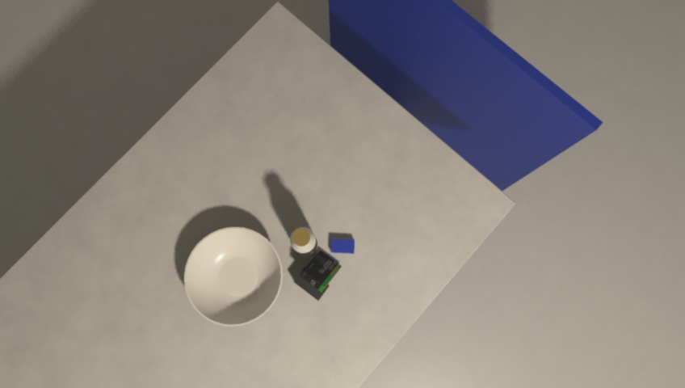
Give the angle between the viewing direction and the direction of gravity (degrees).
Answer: 10 degrees
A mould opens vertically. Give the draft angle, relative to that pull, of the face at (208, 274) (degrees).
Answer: 52 degrees
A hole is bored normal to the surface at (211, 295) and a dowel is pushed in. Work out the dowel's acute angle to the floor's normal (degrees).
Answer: 41 degrees
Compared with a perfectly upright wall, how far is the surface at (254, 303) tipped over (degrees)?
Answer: 48 degrees
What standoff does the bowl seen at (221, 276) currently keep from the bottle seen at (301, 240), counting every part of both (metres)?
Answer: 0.031m
